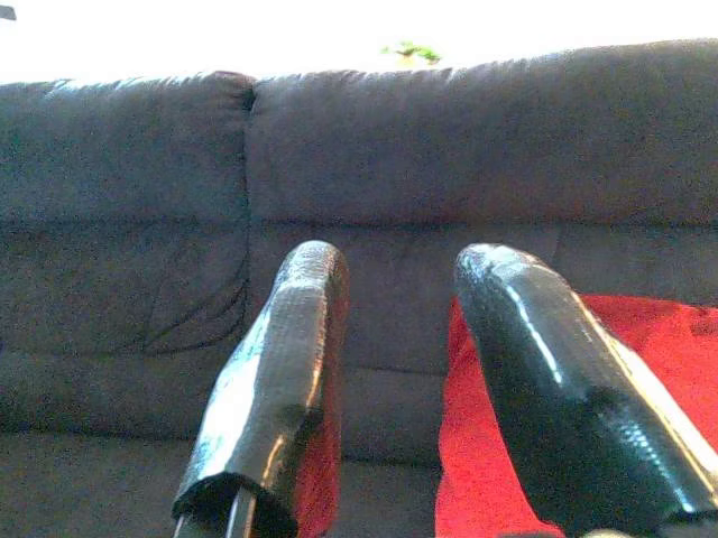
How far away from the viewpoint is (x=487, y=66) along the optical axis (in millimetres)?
509

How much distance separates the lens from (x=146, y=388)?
630mm

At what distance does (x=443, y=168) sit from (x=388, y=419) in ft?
0.999

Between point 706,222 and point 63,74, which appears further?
point 63,74

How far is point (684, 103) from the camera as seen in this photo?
469 millimetres

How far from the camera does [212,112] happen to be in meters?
0.578

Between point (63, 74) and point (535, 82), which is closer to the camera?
point (535, 82)

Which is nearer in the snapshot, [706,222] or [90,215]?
[706,222]

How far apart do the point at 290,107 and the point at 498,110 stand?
0.810 ft

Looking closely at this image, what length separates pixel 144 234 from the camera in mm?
630

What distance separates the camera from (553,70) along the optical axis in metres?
0.490

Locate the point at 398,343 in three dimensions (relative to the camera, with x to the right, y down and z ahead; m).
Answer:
(0.047, 0.100, 0.547)

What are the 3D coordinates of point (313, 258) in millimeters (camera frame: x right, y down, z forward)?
(-9, 0, 86)

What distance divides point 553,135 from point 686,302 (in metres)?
0.241

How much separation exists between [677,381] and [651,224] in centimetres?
19.2

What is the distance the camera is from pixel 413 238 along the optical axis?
552 mm

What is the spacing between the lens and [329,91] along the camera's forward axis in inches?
21.45

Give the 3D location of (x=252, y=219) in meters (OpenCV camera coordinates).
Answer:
(-0.143, -0.056, 0.609)

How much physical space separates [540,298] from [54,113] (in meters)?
0.717

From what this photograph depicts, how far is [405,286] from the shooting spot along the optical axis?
21.57 inches

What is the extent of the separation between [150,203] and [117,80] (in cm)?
16.7
